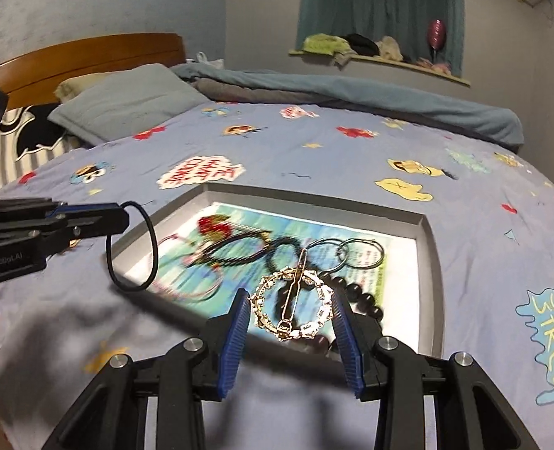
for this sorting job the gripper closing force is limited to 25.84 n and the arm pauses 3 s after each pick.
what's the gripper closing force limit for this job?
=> the closing force limit is 25.84 n.
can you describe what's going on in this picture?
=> a shallow grey tray holding bracelets and other jewelry sits on a bed with a printed lavender sheet. a gripper in front holds a gold-colored bracelet over the tray, and another gripper on the left holds a thin black loop. behind them are a pillow, a wooden headboard and a windowsill with some cloth items on it.
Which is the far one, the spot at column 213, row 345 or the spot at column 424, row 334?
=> spot at column 424, row 334
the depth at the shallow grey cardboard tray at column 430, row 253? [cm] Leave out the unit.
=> 20.5
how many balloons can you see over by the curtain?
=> there's one balloon there.
